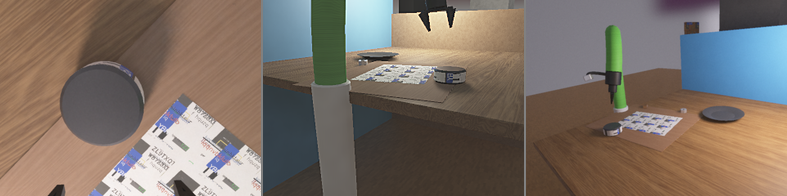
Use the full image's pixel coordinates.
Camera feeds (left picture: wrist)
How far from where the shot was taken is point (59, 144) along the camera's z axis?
281 mm

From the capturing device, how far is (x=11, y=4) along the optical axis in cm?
24.1

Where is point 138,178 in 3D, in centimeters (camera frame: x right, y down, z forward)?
(0.9, 9.7, 28.6)

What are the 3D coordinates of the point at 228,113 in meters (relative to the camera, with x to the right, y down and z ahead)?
(0.105, 0.017, 0.257)

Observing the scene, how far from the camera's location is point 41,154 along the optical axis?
11.29 inches

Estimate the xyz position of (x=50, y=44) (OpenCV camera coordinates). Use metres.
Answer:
(-0.088, -0.058, 0.250)

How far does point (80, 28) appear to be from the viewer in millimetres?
243

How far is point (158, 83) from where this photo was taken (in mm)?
253

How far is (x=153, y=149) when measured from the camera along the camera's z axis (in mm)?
274

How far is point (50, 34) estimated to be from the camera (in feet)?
0.812

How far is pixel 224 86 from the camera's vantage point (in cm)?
24.9

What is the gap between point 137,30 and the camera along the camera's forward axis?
0.789 ft

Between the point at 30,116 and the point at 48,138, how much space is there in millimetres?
34
